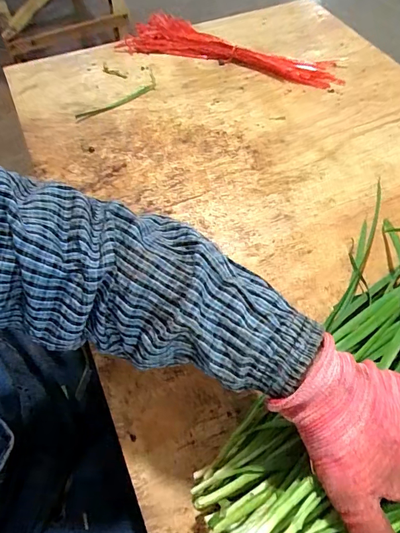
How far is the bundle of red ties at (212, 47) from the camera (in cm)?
62.9
